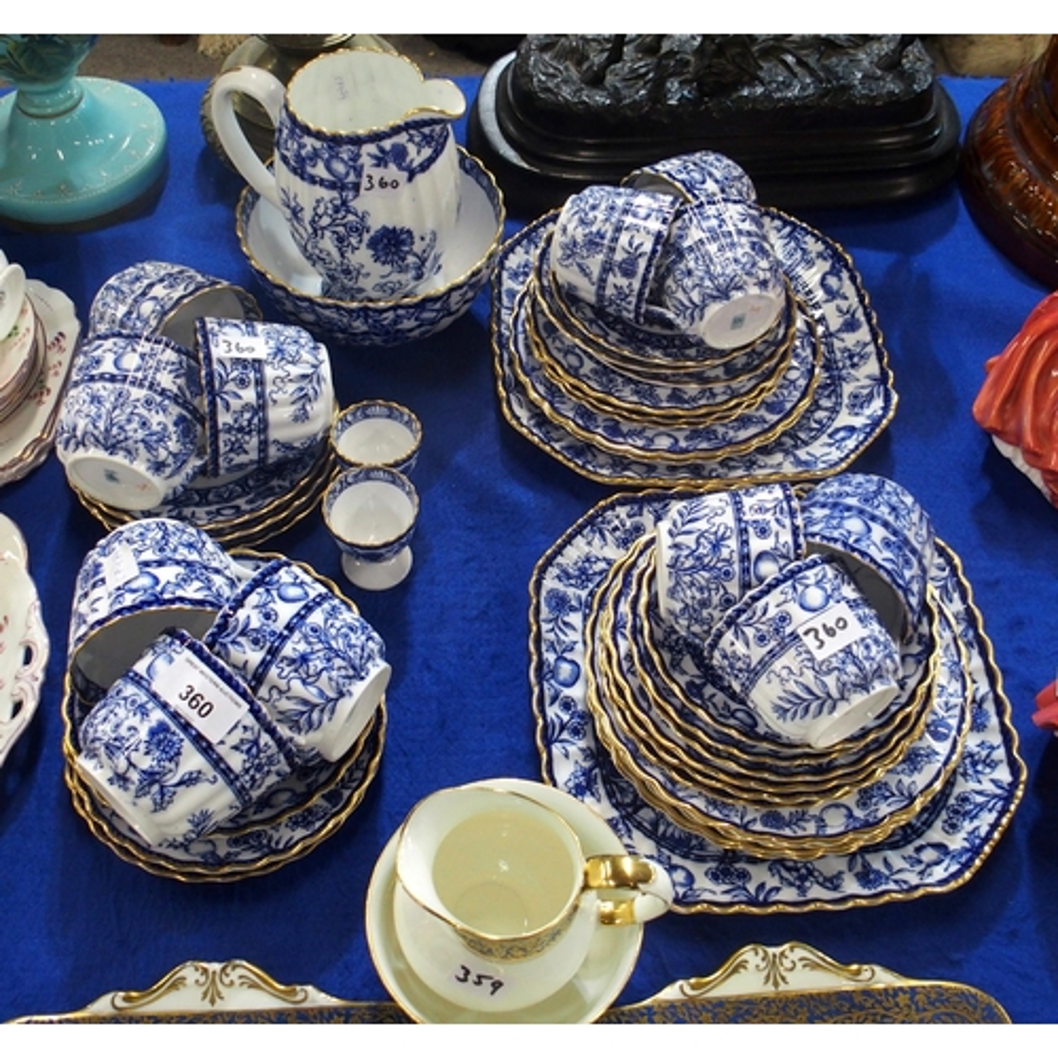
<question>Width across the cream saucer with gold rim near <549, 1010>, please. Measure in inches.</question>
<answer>approximately 4.4 in</answer>
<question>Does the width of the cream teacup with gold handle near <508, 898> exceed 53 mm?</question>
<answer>yes</answer>
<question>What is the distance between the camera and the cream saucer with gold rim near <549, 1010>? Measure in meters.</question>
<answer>approximately 0.736 m</answer>
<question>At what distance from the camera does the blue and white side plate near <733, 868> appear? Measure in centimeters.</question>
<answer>approximately 80.3 cm</answer>
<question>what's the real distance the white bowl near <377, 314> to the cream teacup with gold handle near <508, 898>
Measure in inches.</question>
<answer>approximately 13.0 in</answer>
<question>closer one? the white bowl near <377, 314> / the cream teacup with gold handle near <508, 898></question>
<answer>the cream teacup with gold handle</answer>
